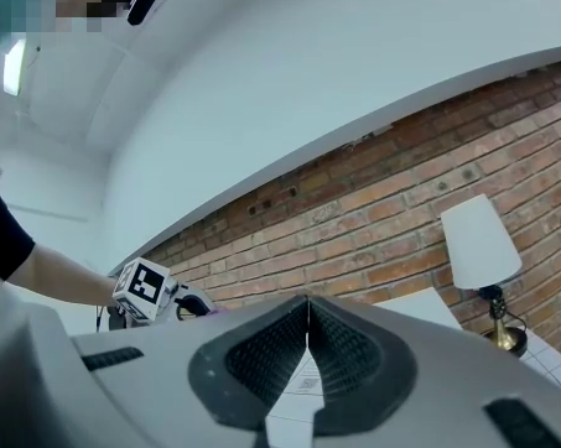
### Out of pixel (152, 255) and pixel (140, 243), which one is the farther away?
pixel (152, 255)

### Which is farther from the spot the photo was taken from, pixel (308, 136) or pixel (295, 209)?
pixel (295, 209)

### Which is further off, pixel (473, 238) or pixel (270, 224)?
pixel (270, 224)

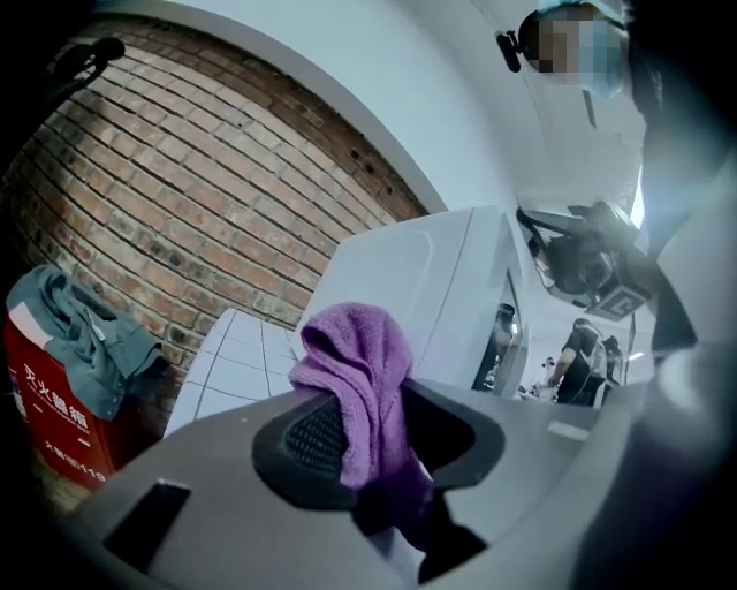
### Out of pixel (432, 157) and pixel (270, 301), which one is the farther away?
pixel (432, 157)

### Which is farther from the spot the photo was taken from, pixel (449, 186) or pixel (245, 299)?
pixel (449, 186)

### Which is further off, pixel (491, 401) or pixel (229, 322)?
pixel (229, 322)

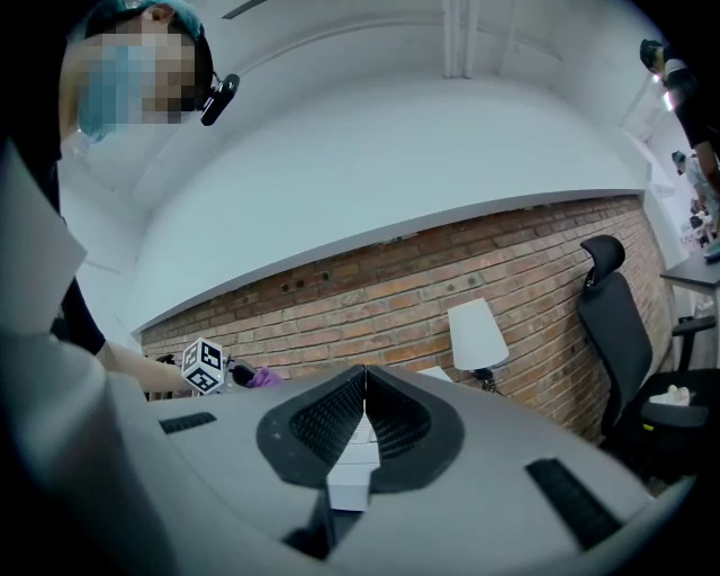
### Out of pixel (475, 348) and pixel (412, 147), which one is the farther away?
pixel (412, 147)

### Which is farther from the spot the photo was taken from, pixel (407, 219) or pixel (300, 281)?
pixel (300, 281)

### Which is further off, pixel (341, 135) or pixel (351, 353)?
pixel (341, 135)

